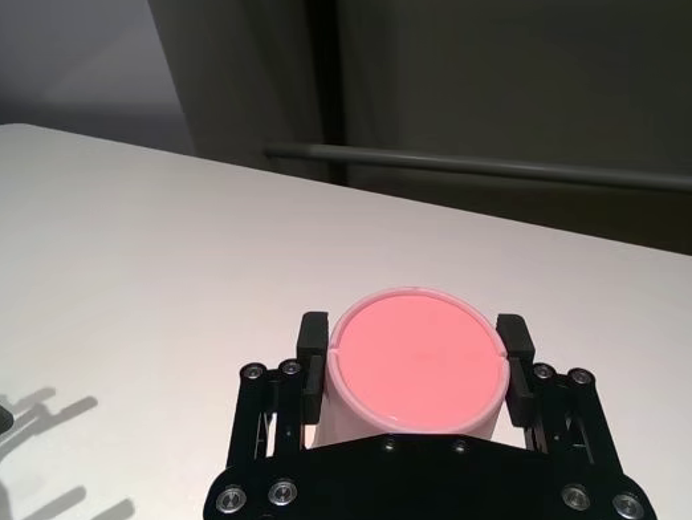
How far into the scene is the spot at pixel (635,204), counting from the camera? I'd say 820mm.
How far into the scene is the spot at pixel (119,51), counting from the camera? I'd say 570mm.
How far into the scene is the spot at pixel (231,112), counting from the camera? I'd say 695mm.
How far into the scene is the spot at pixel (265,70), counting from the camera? I'd say 769mm.
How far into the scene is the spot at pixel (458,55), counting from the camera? I'd say 809mm.
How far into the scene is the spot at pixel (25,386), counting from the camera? I'd say 341mm.
